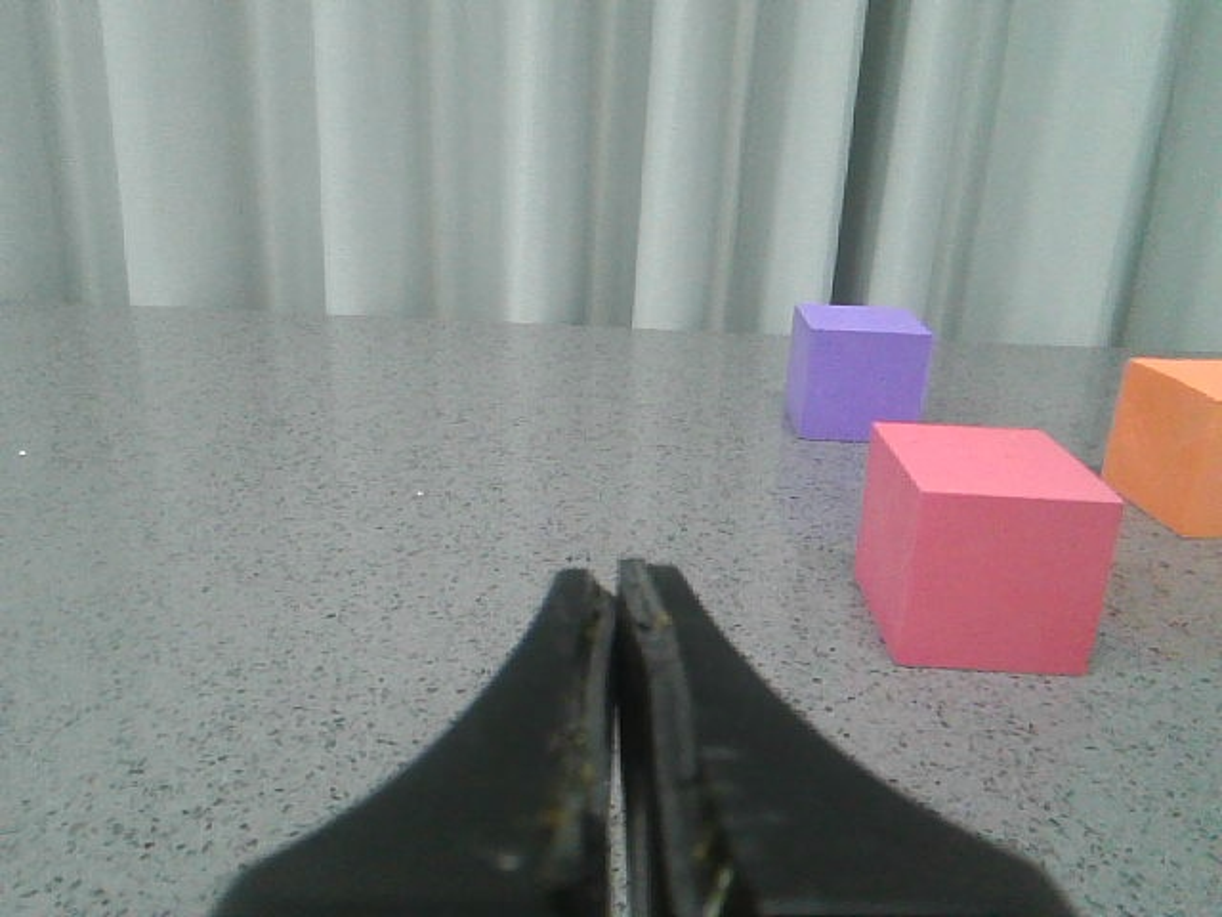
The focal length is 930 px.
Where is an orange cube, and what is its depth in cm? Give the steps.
Pixel: (1169, 446)
Opposite edges: (1161, 358), (1161, 522)
Span in the image = 522 - 358 = 164 px
Physical span ≈ 7.2 cm
Depth = focal length · physical span / span in the image = 930 · 7.2 / 164 = 40.8 cm
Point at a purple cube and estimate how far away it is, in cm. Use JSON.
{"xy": [860, 373], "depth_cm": 47.7}
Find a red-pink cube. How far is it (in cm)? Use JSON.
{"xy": [984, 547], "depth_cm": 28.3}
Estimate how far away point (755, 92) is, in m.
0.682
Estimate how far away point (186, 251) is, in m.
0.704
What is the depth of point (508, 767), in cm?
7.3
